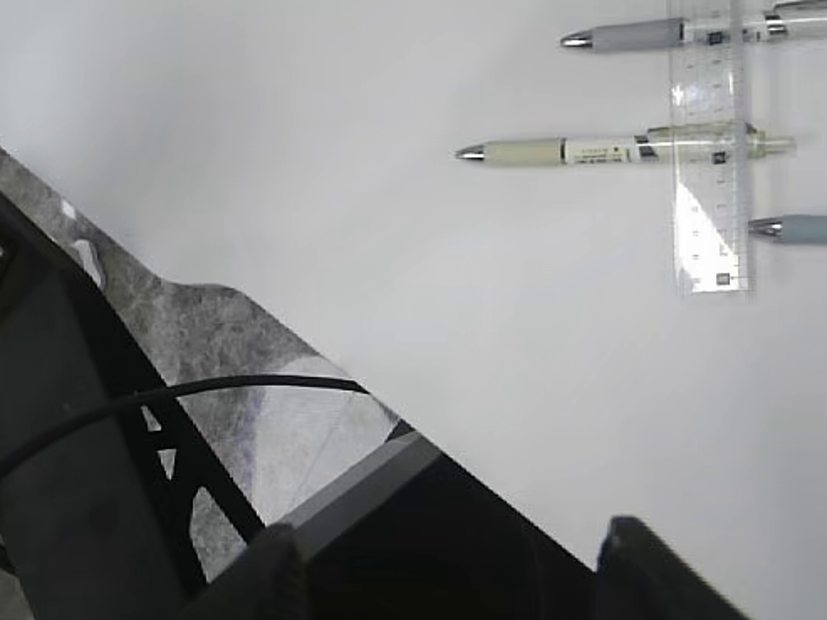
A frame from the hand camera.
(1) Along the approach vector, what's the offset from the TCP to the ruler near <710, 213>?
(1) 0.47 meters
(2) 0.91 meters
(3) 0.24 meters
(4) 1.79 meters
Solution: (3) 0.24 meters
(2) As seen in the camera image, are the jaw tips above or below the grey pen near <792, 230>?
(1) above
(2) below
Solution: (2) below
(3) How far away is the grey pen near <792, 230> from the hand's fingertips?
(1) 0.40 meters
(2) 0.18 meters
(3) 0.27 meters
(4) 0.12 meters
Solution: (3) 0.27 meters
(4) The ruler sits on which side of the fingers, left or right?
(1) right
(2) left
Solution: (1) right
